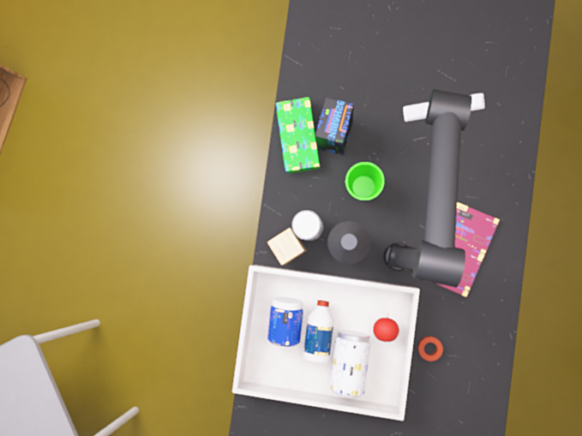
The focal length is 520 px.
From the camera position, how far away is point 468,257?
1257 millimetres

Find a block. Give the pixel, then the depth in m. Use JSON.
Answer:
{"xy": [287, 246], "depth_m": 1.232}

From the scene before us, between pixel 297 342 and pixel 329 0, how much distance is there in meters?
0.864

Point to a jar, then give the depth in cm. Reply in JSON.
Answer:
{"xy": [351, 363], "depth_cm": 119.9}

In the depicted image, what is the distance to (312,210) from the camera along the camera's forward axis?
1.317m

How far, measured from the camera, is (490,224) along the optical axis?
1256 millimetres

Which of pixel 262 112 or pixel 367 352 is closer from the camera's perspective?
pixel 367 352

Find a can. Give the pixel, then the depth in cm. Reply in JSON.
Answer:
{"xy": [307, 225], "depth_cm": 119.4}

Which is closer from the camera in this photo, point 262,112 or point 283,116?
point 283,116

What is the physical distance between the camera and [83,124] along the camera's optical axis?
2.180 metres

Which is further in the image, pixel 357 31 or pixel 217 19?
pixel 217 19

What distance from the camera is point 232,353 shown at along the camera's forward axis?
6.730 feet

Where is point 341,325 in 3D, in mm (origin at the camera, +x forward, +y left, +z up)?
(1288, -125, -266)

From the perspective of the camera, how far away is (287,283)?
1310 millimetres

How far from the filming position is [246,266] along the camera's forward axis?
206.7 cm

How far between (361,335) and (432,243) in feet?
1.948

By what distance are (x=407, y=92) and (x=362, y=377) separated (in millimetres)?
702

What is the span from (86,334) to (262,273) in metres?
1.150

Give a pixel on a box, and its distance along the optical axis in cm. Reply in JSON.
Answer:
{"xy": [297, 135], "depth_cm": 129.3}

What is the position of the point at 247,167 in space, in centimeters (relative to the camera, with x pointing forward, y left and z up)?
(209.2, 17.4, 20.1)

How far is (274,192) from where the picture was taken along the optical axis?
4.367 feet
